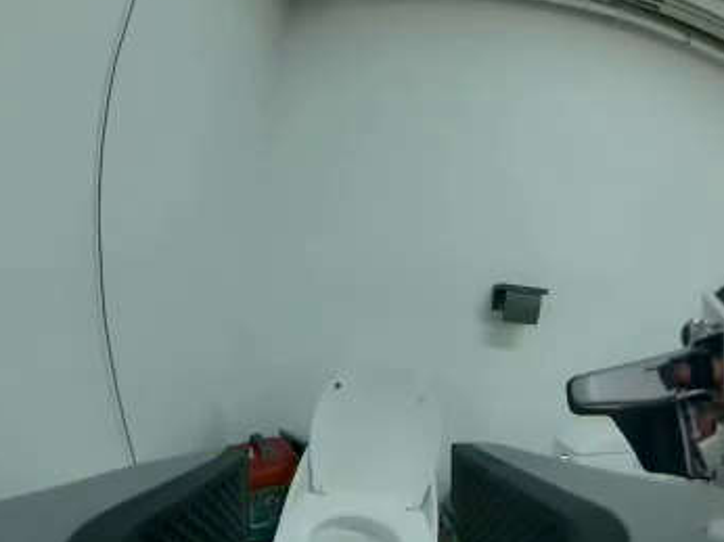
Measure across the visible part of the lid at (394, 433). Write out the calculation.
Real size: about 37.2 cm
Edge pixels: (314, 422), (438, 440)
Apparent size = sqrt((438 - 314)^2 + (440 - 422)^2) = 125 px
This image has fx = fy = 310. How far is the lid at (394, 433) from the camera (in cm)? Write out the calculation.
Distance from the camera = focal length * real size / apparent size = 310 * 37.2 / 125 = 92.3 cm
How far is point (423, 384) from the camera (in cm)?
90.3
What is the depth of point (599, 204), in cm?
109.6
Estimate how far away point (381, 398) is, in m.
0.916
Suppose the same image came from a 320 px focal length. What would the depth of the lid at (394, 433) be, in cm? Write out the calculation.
Distance from the camera = focal length * real size / apparent size = 320 * 37.2 / 125 = 95.2 cm
